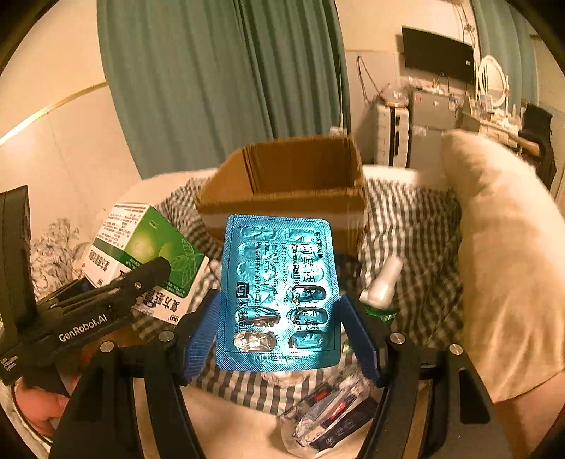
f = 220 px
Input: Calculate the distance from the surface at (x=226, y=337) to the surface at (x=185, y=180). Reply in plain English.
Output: ~27.5 in
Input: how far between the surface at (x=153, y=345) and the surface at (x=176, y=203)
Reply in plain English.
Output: They're about 21.8 in apart.
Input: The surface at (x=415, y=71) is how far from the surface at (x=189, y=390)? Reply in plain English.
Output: About 93.3 in, straight-line.
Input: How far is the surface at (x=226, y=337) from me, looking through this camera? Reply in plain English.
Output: Depth: 3.9 in.
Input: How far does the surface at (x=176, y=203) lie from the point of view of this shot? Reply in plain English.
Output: Roughly 21.1 in.
